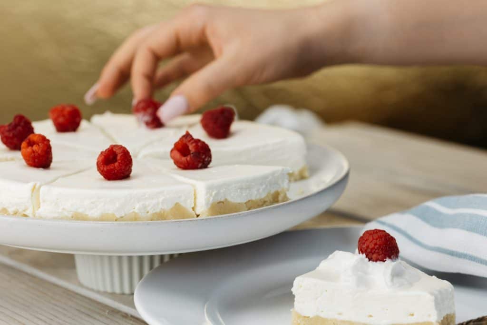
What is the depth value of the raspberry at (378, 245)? Looks like 51.9 cm.
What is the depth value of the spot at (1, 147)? Looks like 65.2 cm.
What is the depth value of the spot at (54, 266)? Looks like 63.9 cm.
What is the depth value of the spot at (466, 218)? Looks like 58.6 cm.
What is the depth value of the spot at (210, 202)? Looks like 56.9 cm.
